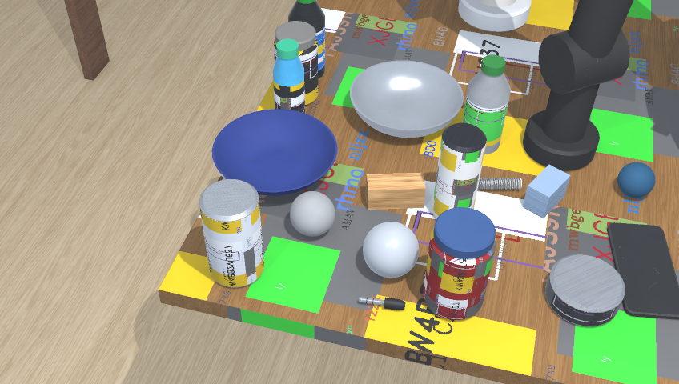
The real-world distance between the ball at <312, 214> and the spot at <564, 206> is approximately 13 in.
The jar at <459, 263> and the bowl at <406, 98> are 17 in apart.
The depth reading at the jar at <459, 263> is 33 in.
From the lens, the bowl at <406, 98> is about 47 in away.
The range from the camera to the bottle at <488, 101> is 41 in.
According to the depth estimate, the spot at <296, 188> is 40 in from the camera.
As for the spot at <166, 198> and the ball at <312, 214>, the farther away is the spot at <166, 198>.
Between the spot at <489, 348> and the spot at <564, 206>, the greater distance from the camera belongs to the spot at <564, 206>.
